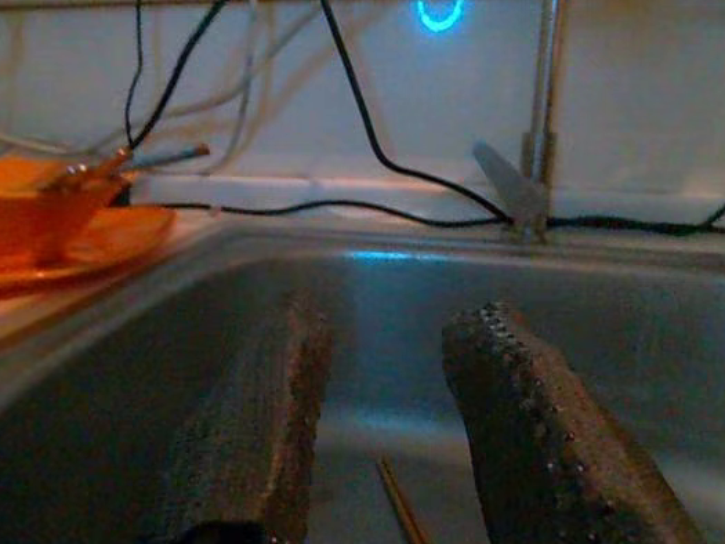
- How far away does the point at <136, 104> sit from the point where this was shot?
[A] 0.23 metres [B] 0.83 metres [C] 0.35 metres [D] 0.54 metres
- D
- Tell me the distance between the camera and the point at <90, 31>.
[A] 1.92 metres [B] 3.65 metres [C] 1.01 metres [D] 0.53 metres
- D
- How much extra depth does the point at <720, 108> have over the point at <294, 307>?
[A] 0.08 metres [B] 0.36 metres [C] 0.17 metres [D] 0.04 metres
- B
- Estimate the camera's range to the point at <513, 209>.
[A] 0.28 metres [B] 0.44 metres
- B
